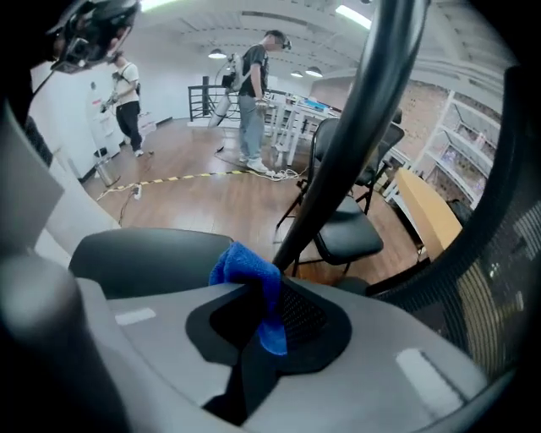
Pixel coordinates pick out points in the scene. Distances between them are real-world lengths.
Distance (the spot at pixel column 213, row 225, the spot at pixel column 259, row 172):
788 mm.
d(the spot at pixel column 347, row 288, the spot at pixel column 313, row 171):
726 mm.
far object the spot at pixel column 204, row 202 vs the spot at pixel column 347, row 288:
The spot at pixel column 204, row 202.
the spot at pixel column 259, row 172 z-depth:
1357 mm.
the spot at pixel column 195, row 220 depth from viewpoint:
861 mm.
the spot at pixel column 204, row 202 to the spot at pixel column 195, row 220 straight line:
182 mm.
the spot at pixel column 213, row 225 depth value:
865 mm.
lens-to-spot at pixel column 313, row 171 distance:
489 mm.
